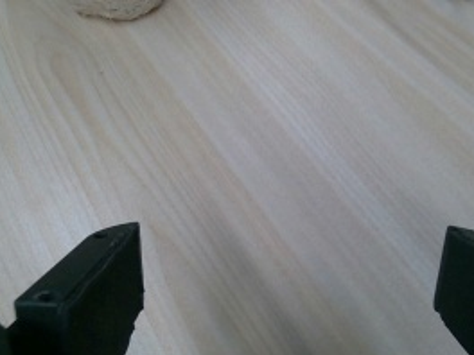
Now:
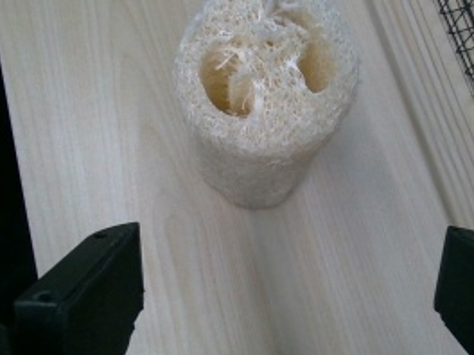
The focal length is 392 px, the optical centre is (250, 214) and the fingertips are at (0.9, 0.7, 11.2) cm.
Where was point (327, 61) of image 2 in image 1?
out of view
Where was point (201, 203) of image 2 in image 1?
[83, 35]
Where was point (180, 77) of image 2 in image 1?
out of view
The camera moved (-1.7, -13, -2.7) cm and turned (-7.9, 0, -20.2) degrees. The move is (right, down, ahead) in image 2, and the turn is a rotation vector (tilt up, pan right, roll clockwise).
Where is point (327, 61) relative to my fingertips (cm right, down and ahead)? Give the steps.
Match in image 1: out of view, so can't triangulate
Depth by eye ~ 12.8 cm
Right of the camera = (x - centre x) * depth / focal length = (327 - 250) * 12.8 / 392 = 2.5 cm
Down from the camera = (y - centre y) * depth / focal length = (61 - 214) * 12.8 / 392 = -5.0 cm
Offset = (right, down, depth) - fingertips = (2.5, -5.0, 12.8) - (0.9, 0.7, 11.2) = (1.6, -5.7, 1.6) cm
Between the fingers? no
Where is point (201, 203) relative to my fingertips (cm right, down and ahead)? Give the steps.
Match in image 1: (83, 35)
Lens distortion: small
Corrected for the turn = (83, 35) rotated by (7.9, 0, 20.2) degrees = (157, -87)
Shift in y = -87 - 203 = -290 px
Pixels from centre = -87 - 214 = -301 px
Depth = (focal length * move down - pixels from centre * move ahead) / shift = (392 * (-13) - (-301) * (-2.7)) / (-290) = (-5096 - 812.7) / (-290) = -5908.7 / (-290) = 20.4 cm
Right of the camera = (x - centre x) * depth / focal length = (201 - 250) * 20.4 / 392 = -2.5 cm
Down from the camera = (y - centre y) * depth / focal length = (203 - 214) * 20.4 / 392 = -0.6 cm
Offset = (right, down, depth) - fingertips = (-2.5, -0.6, 20.4) - (0.9, 0.7, 11.2) = (-3.4, -1.3, 9.2) cm
Between the fingers? no
